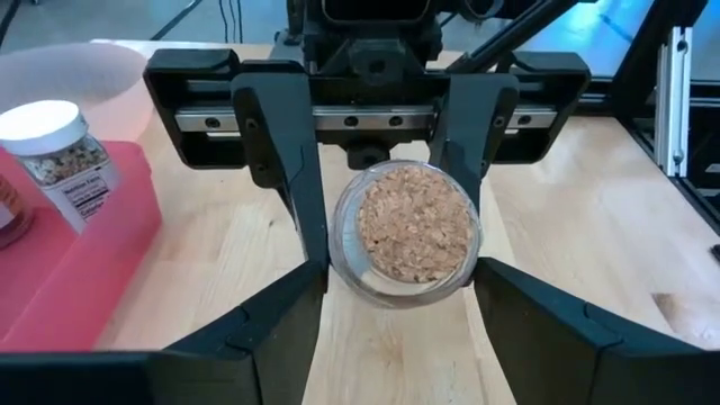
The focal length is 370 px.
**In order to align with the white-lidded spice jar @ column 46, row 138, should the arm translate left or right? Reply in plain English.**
To grasp the white-lidded spice jar @ column 46, row 138, the jaws have to slide left.

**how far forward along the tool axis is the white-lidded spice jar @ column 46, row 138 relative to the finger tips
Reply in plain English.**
The approach depth from the fingertips to the white-lidded spice jar @ column 46, row 138 is about 11.4 centimetres.

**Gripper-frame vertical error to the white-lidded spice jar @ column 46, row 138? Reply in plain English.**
For the arm to point straight at the white-lidded spice jar @ column 46, row 138, its up/down shift in the gripper's frame is 2.0 centimetres up.

